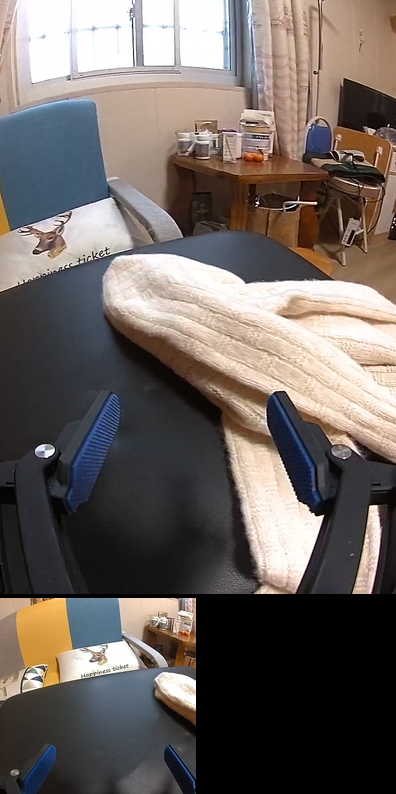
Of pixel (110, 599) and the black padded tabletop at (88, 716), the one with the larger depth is pixel (110, 599).
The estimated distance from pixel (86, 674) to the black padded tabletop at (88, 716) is 41 centimetres.
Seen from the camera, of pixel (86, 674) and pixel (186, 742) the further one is pixel (86, 674).
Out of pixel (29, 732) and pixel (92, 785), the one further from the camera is pixel (29, 732).
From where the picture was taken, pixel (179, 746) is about 23 centimetres away.
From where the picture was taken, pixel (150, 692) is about 37 centimetres away.
